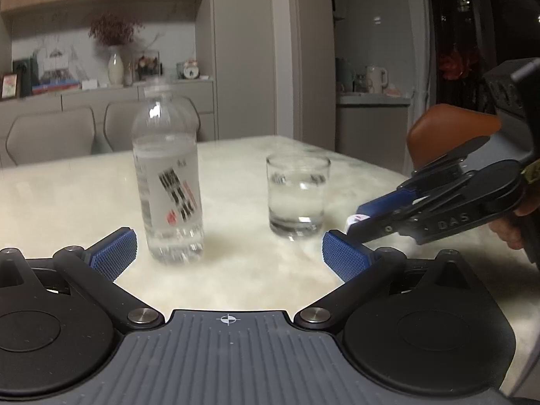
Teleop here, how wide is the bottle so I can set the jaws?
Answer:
5.5 cm.
